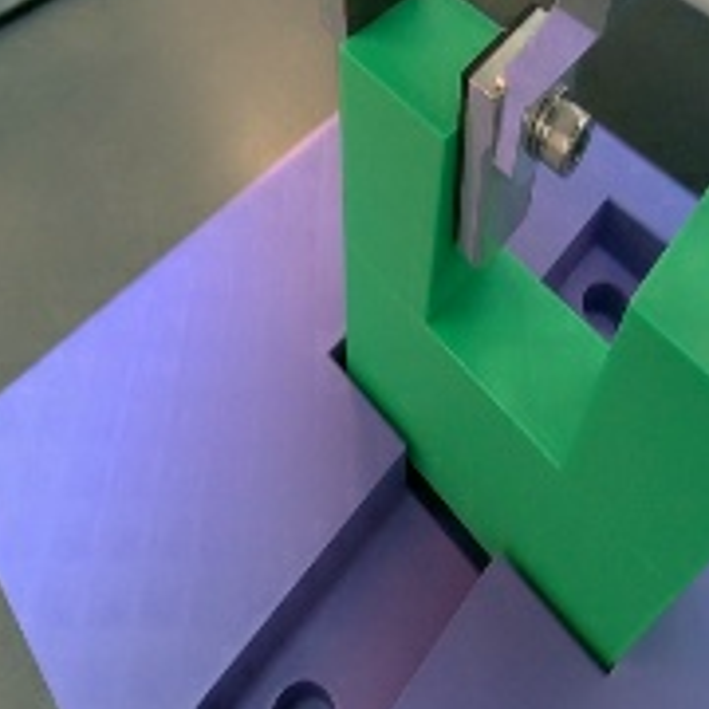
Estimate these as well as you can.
Q: what is the distance from camera to the point at <281, 41> minus the distance to the point at <364, 687>
(A) 7.0 inches (B) 14.5 inches
A: A
Q: Range to the point at <167, 139>?
(A) 24.4 inches (B) 12.7 inches (C) 46.9 inches (D) 6.6 inches
A: B
Q: The point at <254, 29> and the point at <250, 707>: which one is nearer to the camera?
(A) the point at <254, 29> (B) the point at <250, 707>
A: B
Q: Camera distance of the point at <206, 663>?
(A) 0.9 inches (B) 6.3 inches (C) 3.2 inches (D) 1.7 inches
A: B
Q: Kindly provide the distance between the point at <309, 667> and the point at <167, 139>.
(A) 41.6 inches (B) 8.8 inches (C) 19.2 inches
A: B
Q: Could you estimate how far the point at <309, 667> is from the camera?
(A) 15.3 inches (B) 33.4 inches (C) 7.0 inches
A: C
